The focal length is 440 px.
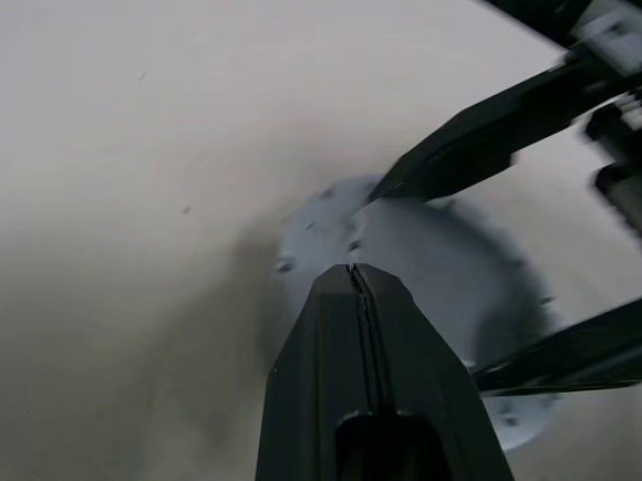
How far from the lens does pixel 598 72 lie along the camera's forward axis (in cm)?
13.2

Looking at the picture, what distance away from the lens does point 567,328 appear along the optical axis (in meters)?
0.109

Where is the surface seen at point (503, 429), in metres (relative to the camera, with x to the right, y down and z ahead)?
(0.050, 0.053, 0.120)

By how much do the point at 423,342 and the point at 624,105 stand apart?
12.3 centimetres

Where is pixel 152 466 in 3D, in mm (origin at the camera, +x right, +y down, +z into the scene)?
(-42, 57, 107)

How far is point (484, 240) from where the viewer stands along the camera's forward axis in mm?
157

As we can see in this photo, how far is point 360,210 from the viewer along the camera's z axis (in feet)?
0.478

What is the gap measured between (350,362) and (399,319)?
12mm

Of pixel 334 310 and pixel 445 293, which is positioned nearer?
pixel 334 310

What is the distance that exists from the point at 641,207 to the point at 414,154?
7.0 centimetres

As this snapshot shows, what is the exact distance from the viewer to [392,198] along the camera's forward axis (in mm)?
151

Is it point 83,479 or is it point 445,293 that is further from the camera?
point 445,293

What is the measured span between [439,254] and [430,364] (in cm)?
8.8

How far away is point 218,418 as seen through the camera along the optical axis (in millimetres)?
119

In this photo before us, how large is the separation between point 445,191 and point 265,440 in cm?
11.9

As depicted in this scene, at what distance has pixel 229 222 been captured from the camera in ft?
0.544

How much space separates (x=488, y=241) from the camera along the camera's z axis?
0.157 metres

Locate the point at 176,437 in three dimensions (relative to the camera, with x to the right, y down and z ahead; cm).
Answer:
(-3.8, 5.2, 11.3)

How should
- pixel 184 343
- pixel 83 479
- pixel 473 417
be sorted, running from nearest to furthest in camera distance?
1. pixel 473 417
2. pixel 83 479
3. pixel 184 343

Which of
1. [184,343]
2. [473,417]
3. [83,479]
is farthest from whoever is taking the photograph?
[184,343]

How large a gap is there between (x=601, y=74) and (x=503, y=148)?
1.36 inches

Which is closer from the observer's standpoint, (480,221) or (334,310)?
(334,310)

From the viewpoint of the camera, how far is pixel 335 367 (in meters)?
0.061
